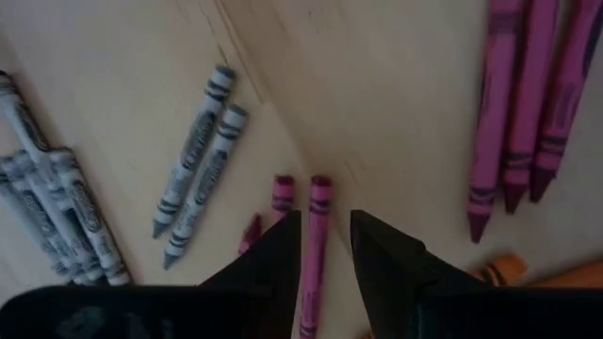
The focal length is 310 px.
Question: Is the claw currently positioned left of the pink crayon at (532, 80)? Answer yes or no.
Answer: yes

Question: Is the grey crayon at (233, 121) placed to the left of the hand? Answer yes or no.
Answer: yes

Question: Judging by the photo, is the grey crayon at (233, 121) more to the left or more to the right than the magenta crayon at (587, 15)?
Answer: left

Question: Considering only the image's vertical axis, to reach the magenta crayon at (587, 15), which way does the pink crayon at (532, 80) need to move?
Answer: up

